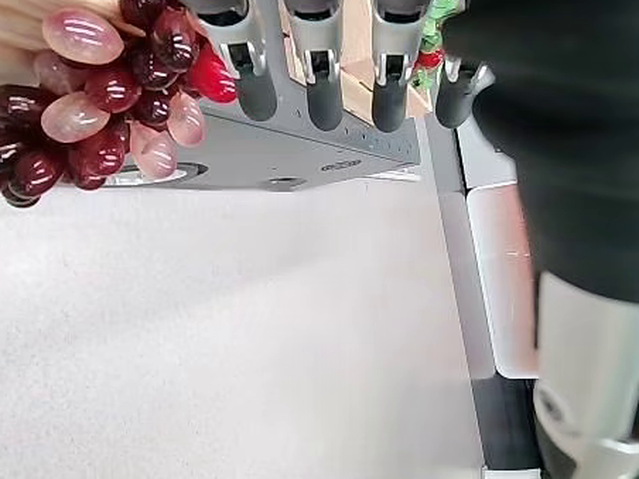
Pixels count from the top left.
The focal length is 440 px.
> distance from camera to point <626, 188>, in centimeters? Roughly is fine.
Roughly 6 centimeters.
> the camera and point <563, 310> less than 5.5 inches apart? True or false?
True
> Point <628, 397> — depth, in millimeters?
83 millimeters from the camera.
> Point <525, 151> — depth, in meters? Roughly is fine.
Roughly 0.06 meters from the viewpoint.
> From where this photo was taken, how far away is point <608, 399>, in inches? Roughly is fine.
That's 3 inches.
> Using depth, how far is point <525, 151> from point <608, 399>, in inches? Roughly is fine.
That's roughly 2 inches.
